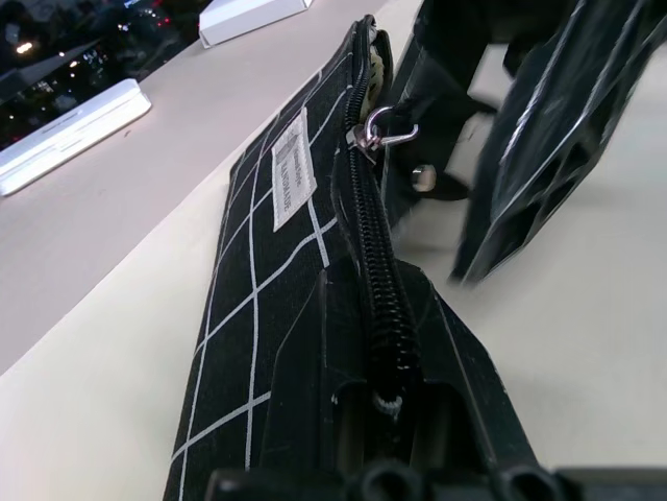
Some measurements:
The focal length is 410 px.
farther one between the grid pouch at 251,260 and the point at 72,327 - The point at 72,327.
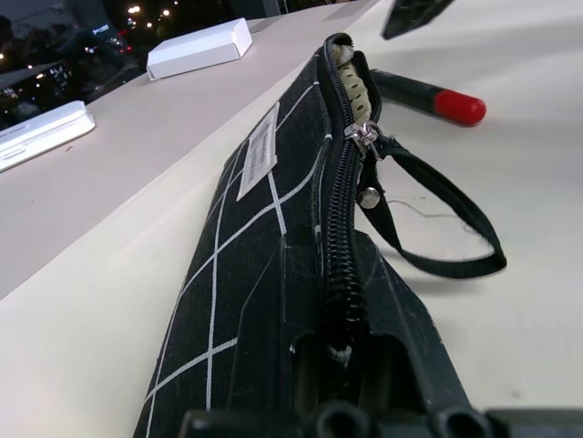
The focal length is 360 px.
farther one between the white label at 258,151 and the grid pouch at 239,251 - The white label.
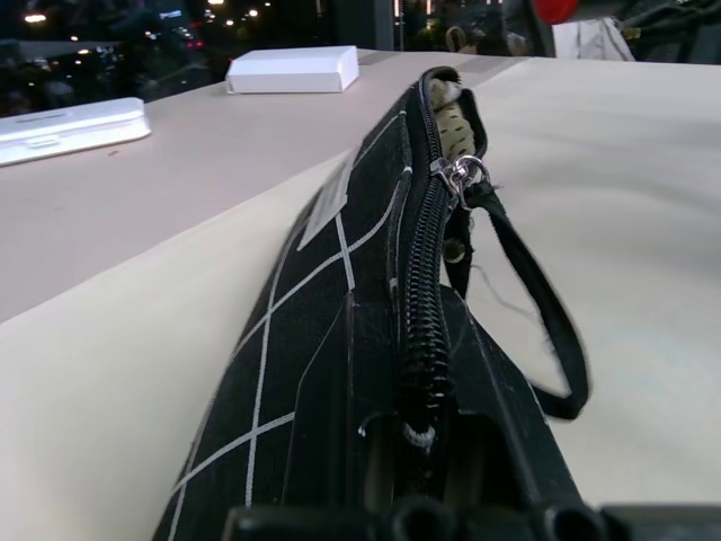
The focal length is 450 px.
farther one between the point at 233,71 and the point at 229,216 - The point at 233,71.
